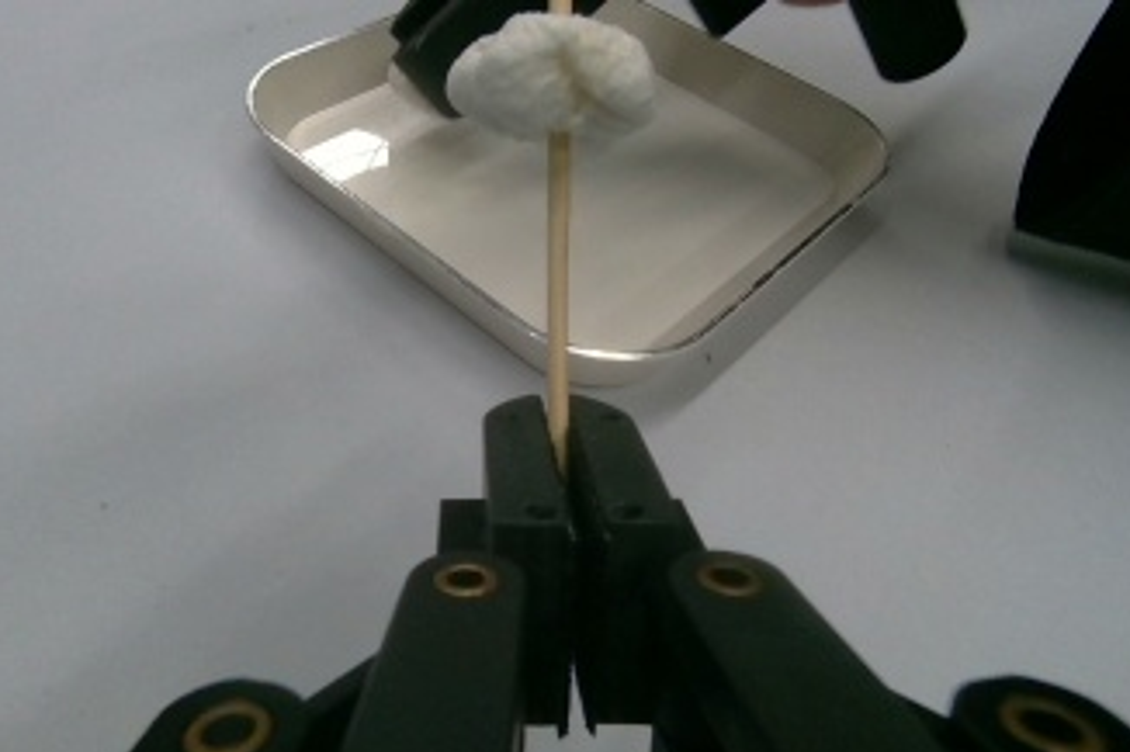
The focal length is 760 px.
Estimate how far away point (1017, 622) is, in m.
0.153
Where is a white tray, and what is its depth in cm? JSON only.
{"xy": [712, 192], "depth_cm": 22.9}
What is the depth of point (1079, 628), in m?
0.153
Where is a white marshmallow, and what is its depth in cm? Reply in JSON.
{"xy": [556, 77], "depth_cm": 9.4}
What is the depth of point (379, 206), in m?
0.211
